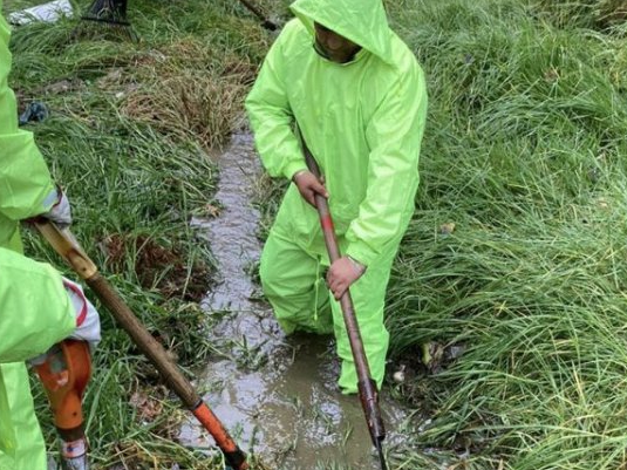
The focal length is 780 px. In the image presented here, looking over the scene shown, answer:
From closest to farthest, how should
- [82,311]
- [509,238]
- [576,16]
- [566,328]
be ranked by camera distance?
1. [82,311]
2. [566,328]
3. [509,238]
4. [576,16]

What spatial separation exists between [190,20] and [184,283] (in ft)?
13.7

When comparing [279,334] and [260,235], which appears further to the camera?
[260,235]

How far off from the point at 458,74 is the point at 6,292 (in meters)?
4.15

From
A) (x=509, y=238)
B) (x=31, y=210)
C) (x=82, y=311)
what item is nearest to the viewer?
(x=82, y=311)

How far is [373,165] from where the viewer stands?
270 centimetres

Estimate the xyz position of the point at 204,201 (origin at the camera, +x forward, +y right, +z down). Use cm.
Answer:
(472, -64, -20)

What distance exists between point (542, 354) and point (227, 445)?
1.25 metres

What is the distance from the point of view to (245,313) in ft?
12.5

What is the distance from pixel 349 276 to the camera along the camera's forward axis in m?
2.64

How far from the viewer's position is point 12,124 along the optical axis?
2.34 metres

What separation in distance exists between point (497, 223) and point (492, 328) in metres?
0.81

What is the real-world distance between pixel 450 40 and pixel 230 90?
1.71 m

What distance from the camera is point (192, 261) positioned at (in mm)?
3977

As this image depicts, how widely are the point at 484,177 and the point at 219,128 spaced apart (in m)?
2.34

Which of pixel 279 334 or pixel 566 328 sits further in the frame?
pixel 279 334

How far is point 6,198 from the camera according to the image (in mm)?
2329

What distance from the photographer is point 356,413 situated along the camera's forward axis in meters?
3.19

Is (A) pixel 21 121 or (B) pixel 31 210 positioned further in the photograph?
(A) pixel 21 121

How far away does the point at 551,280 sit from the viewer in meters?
3.09

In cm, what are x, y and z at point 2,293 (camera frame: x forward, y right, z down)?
(138, -53, 10)

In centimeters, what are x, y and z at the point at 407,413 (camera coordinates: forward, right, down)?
(316, 38, 73)

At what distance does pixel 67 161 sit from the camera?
4398mm
